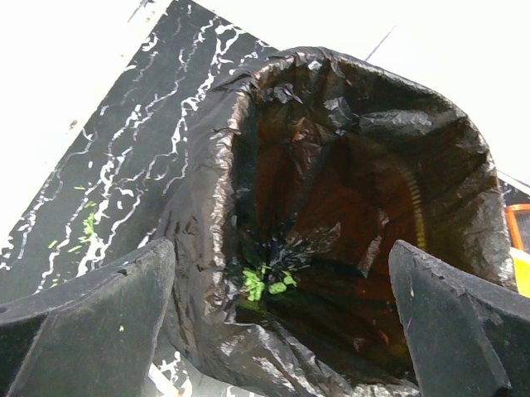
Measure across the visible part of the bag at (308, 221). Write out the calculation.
Actual size ≈ 28.3 cm
Endpoints: (160, 221), (504, 221)
Size in pixels = 504 - 160 = 344 px
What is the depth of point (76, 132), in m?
0.495
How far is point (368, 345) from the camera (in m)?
0.346
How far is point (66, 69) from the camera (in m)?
0.520
